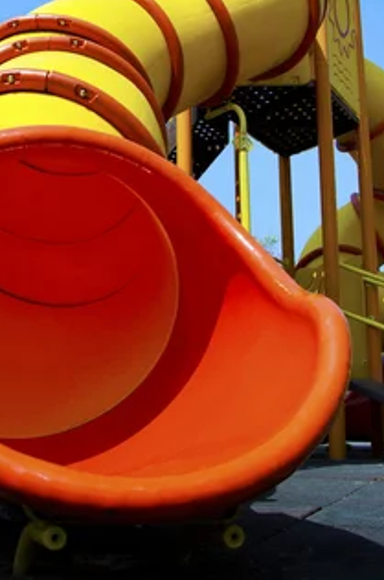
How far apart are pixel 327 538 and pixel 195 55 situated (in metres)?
2.65

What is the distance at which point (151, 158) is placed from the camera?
8.65 ft

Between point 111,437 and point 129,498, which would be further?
point 111,437

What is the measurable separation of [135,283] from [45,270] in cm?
43

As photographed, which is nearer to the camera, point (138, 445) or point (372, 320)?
point (138, 445)

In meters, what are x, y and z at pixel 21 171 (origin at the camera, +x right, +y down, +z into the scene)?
(-0.74, -0.51, 3.71)

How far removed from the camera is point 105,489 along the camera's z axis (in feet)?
6.32

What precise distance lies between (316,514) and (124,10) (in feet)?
7.93

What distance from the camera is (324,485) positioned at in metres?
4.78

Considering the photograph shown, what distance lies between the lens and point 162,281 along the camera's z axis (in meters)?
3.56

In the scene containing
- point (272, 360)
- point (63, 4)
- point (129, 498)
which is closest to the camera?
point (129, 498)

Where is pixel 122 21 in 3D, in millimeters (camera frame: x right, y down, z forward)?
(-328, -1276, 4040)

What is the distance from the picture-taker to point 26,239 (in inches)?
151

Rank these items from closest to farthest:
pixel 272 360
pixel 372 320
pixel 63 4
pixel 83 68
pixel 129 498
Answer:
pixel 129 498
pixel 272 360
pixel 83 68
pixel 63 4
pixel 372 320

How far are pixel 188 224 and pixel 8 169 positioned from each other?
3.36 feet

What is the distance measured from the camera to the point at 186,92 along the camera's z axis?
15.5 ft

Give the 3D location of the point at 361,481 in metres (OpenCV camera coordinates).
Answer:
(0.93, 1.05, 5.05)

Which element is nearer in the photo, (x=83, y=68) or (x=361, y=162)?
(x=83, y=68)

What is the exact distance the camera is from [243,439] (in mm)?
2654

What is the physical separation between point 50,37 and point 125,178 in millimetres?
949

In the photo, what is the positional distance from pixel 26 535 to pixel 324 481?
10.1 feet

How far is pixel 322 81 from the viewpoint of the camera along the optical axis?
6.68 m

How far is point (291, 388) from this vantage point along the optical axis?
2598mm
